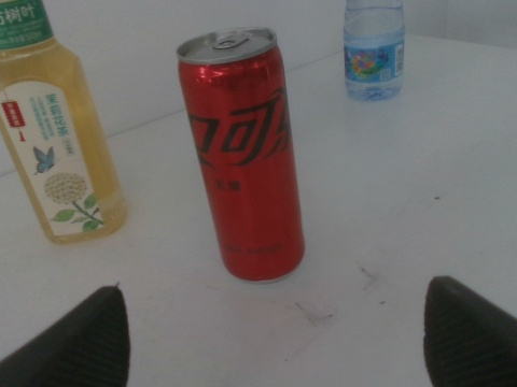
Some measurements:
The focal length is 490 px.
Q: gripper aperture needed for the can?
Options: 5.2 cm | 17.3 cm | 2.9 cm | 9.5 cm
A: 5.2 cm
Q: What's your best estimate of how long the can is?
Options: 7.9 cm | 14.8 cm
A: 14.8 cm
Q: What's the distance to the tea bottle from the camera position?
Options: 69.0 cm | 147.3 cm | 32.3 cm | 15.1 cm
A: 32.3 cm
